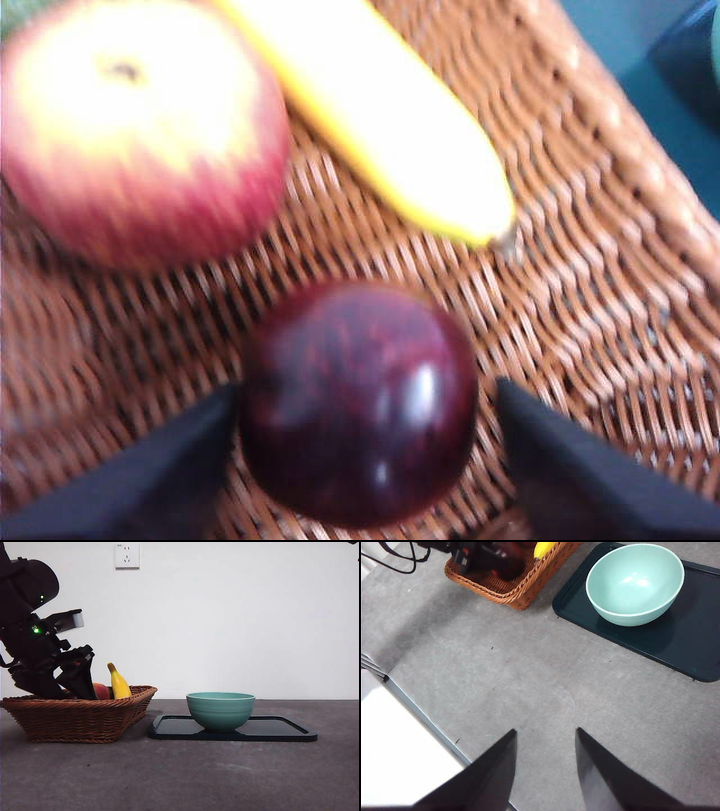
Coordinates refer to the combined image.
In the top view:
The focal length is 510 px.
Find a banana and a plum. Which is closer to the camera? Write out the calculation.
Banana: pixel (383, 125), depth ≈ 14.8 cm
Plum: pixel (358, 403), depth ≈ 9.9 cm
Depths: 9.9 < 14.8
Answer: plum
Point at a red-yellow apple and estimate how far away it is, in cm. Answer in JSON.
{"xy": [141, 125], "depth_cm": 11.0}
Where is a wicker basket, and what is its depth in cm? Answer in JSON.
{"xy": [608, 292], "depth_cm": 15.1}
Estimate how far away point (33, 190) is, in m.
0.113
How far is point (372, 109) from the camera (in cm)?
14.9
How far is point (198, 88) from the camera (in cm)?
11.5
